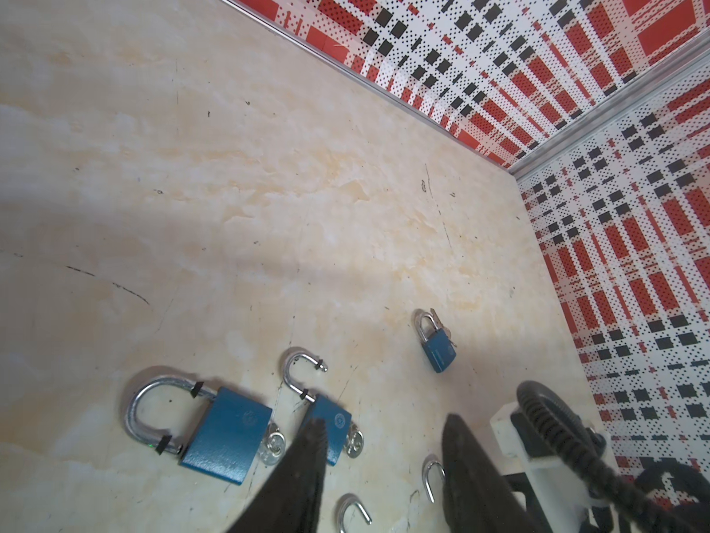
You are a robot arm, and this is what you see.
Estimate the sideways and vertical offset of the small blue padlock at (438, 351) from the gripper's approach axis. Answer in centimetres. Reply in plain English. The sideways and vertical offset from the gripper's axis to the small blue padlock at (438, 351) is 6.5 centimetres to the right and 14.8 centimetres down.
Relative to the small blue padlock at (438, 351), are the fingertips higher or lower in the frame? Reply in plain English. In the frame, the fingertips appear lower than the small blue padlock at (438, 351).
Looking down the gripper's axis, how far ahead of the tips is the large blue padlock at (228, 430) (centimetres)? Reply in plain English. Depth-wise, along the approach, the large blue padlock at (228, 430) lies in front of the fingers by 6.6 centimetres.
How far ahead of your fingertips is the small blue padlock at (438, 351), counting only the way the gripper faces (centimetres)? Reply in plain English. The approach-axis offset between the TCP and the small blue padlock at (438, 351) is 20.1 centimetres.
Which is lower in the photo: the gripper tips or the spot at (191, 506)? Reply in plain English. In the photo, the spot at (191, 506) appears lower than the gripper tips.
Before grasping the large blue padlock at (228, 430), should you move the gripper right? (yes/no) no
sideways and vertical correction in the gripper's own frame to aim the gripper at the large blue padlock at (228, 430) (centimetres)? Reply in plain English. The alignment correction needed for the large blue padlock at (228, 430) in the tool frame is 9.8 centimetres to the left and 8.6 centimetres down.
